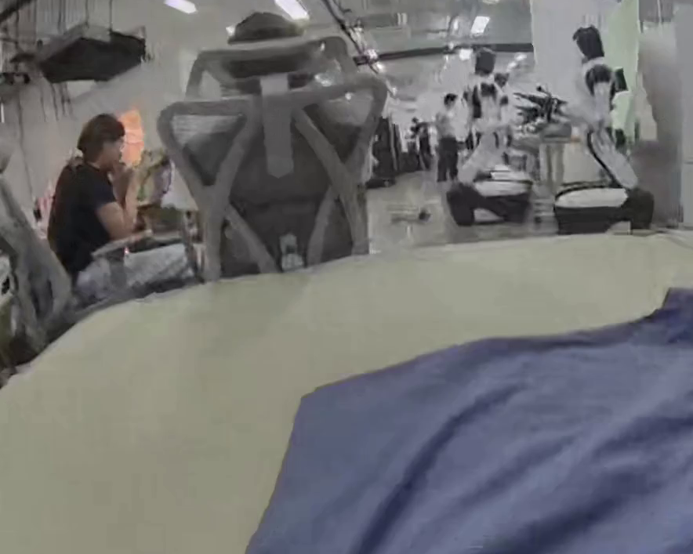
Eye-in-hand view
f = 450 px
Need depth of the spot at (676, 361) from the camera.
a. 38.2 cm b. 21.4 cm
a. 38.2 cm
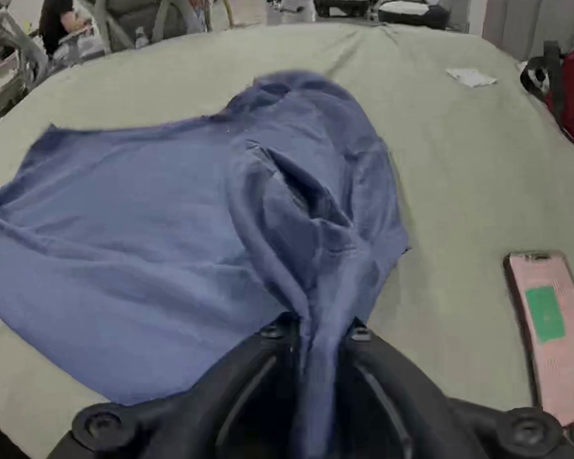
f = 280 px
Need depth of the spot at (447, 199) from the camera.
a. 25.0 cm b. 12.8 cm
a. 25.0 cm
